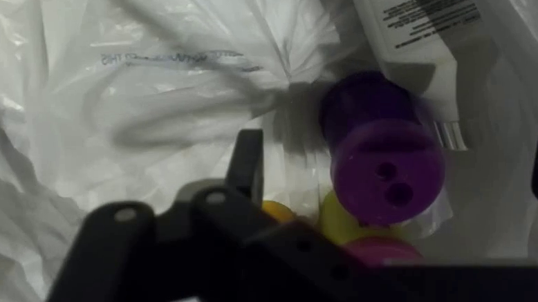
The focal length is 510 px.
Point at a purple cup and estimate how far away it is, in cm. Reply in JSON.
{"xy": [387, 159], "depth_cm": 20.3}
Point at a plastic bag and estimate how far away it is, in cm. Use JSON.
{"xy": [107, 12], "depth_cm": 21.5}
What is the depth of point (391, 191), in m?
0.212
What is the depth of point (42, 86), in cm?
22.7
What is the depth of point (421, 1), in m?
0.192
